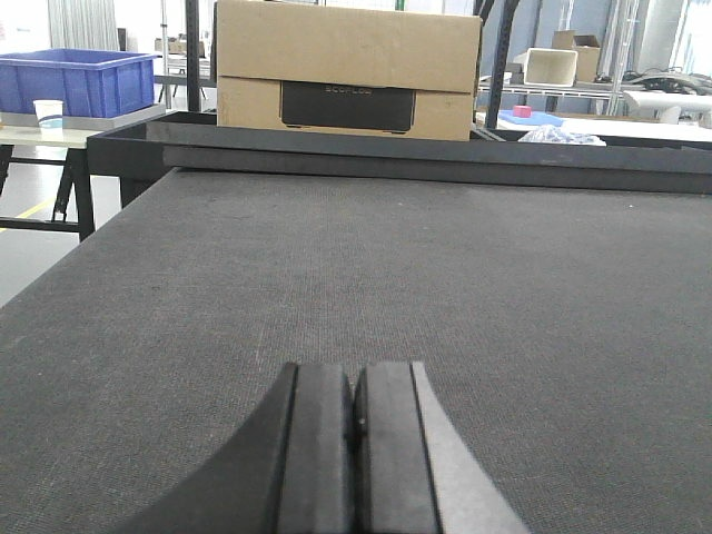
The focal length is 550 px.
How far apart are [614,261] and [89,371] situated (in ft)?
1.86

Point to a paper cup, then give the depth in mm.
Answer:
(48,111), 1366 mm

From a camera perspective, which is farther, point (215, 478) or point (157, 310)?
point (157, 310)

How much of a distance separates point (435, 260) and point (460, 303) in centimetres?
10.7

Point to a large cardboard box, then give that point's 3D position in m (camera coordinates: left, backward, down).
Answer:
(347, 72), at (-0.008, -0.945, -0.289)

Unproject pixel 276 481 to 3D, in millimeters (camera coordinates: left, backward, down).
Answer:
(9, -77, 33)

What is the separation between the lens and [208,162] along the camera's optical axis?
96.1 cm

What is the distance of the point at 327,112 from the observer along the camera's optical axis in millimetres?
962

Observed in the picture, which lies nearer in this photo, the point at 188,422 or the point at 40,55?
the point at 188,422

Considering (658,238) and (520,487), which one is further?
(658,238)

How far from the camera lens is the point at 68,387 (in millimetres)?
366

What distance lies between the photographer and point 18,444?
314mm

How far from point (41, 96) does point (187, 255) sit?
110.8cm

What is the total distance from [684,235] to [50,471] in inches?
31.48

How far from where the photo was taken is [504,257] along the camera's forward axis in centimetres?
64.5

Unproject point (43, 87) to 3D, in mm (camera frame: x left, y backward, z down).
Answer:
(769, -1433, -398)

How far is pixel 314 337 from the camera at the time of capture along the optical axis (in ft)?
1.46

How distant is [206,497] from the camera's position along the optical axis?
75 millimetres

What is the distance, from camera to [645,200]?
3.076ft

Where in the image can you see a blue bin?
(78, 81)
